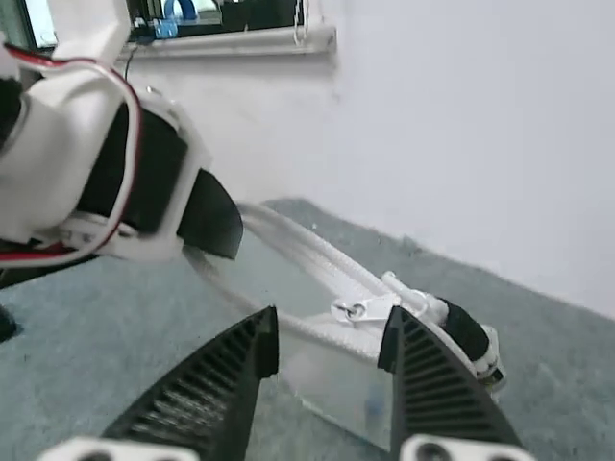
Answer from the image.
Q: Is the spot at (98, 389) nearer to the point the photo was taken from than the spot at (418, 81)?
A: Yes.
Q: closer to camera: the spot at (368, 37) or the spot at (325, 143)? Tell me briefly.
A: Closer: the spot at (368, 37)
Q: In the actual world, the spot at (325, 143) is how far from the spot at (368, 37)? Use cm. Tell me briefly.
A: Approximately 15.9 cm.
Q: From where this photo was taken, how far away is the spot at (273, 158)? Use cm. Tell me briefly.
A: Maybe 73.5 cm.
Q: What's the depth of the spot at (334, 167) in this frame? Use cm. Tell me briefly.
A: Approximately 61.8 cm.
